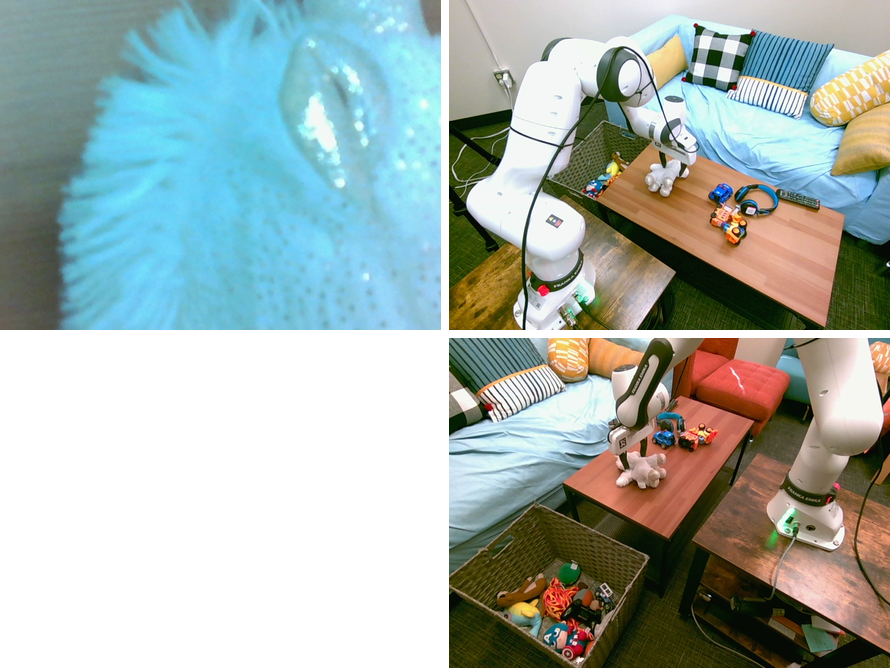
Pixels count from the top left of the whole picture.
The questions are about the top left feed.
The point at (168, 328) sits 0.12 metres from the camera.
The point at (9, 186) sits 0.16 metres from the camera.
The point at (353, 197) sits 0.11 metres from the camera.
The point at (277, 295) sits 0.12 metres from the camera.
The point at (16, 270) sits 0.16 metres from the camera.
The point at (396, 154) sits 0.12 metres from the camera.
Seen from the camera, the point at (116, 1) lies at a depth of 0.16 metres.
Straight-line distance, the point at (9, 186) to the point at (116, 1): 0.04 metres.
